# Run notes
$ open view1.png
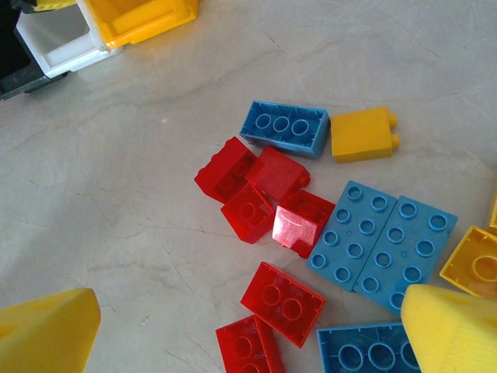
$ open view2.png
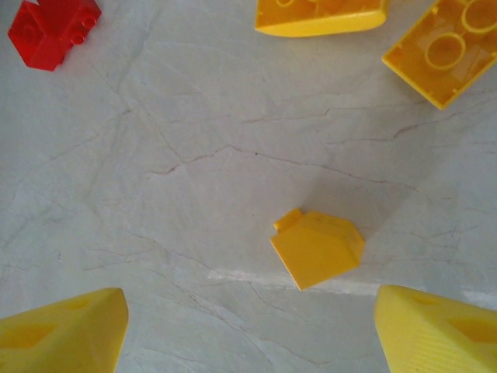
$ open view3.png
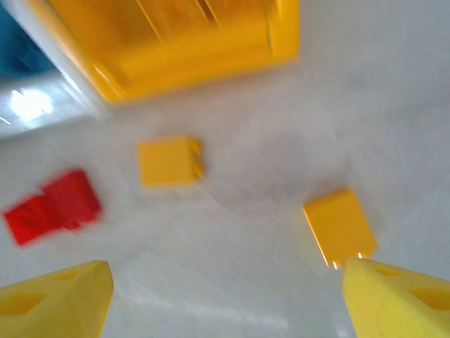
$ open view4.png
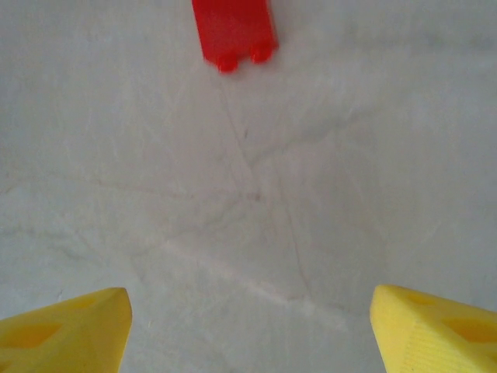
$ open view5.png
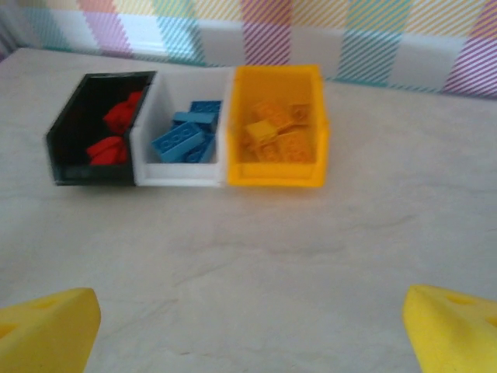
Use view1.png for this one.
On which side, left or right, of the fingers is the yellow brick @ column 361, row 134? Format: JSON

{"result": "right"}

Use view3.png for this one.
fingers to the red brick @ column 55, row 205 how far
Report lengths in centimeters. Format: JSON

{"result_cm": 17.0}

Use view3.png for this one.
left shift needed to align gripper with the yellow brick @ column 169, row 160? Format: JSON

{"result": true}

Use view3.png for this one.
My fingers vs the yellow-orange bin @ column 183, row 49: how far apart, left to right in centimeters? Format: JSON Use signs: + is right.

{"right_cm": -2.3}

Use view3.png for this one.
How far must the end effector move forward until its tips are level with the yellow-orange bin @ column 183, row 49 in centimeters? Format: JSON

{"result_cm": 9.3}

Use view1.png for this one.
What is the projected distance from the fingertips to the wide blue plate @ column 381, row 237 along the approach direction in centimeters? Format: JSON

{"result_cm": 8.0}

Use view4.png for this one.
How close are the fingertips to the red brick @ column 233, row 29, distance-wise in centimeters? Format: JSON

{"result_cm": 10.8}

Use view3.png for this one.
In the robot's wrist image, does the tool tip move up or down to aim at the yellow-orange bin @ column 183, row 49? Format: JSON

{"result": "up"}

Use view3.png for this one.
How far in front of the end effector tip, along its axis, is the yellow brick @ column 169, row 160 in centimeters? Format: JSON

{"result_cm": 10.0}

